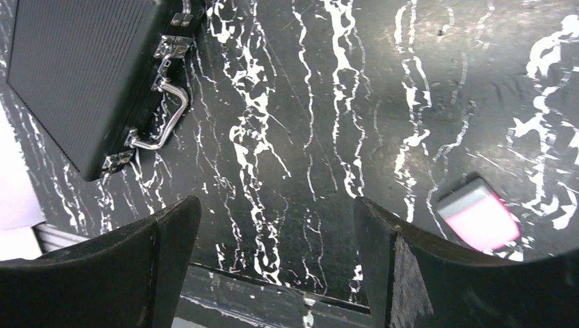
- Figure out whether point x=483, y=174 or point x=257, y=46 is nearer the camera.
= point x=483, y=174
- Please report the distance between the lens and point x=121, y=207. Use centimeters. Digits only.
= 50.9
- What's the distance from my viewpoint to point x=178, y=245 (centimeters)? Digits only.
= 12.0
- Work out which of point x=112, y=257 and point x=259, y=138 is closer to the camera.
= point x=112, y=257
